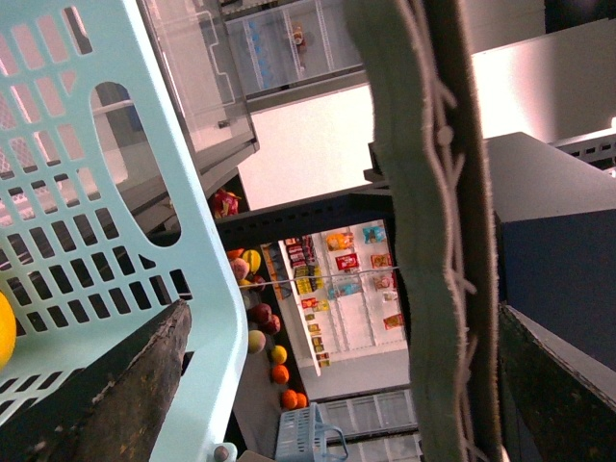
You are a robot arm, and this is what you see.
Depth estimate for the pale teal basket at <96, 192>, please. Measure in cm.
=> 27.5
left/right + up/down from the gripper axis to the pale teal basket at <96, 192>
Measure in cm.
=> 16.1 to the left, 4.2 down
